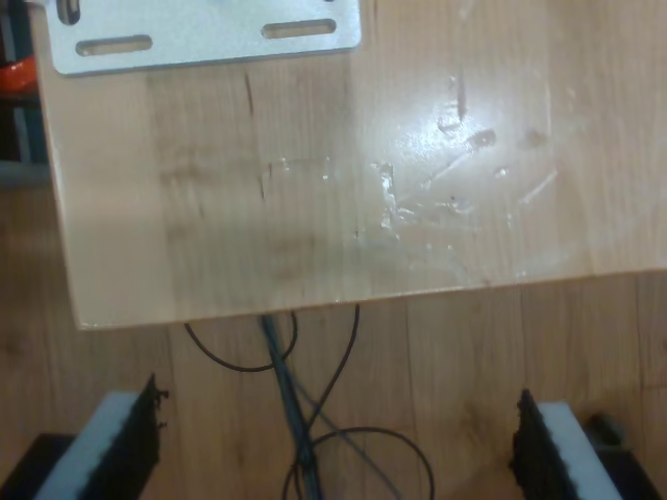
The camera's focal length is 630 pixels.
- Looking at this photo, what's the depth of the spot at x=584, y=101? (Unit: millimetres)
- 286 millimetres
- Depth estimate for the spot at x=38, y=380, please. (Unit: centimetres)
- 96.1 centimetres
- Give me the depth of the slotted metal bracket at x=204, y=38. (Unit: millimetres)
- 265 millimetres
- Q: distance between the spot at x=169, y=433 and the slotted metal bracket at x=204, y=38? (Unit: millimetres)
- 836 millimetres
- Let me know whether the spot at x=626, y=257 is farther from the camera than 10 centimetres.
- yes
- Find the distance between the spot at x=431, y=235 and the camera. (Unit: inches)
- 11.3 inches
